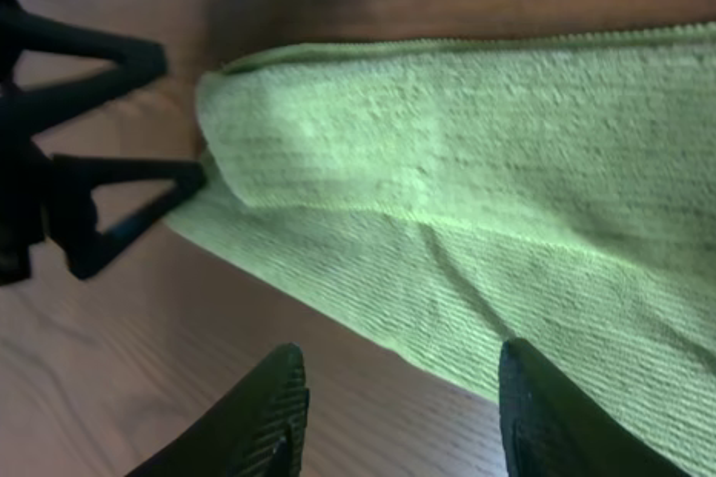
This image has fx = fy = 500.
[request] To point the jaws dead-on at the lime-green cloth at (604, 194), how much should they move horizontally and vertically in the tool frame in metres?
[reply] 0.059 right and 0.014 up
[request] what's the forward distance to the lime-green cloth at (604, 194) from the fingertips along the gripper's axis
In metres, please. Number only.
[reply] 0.057
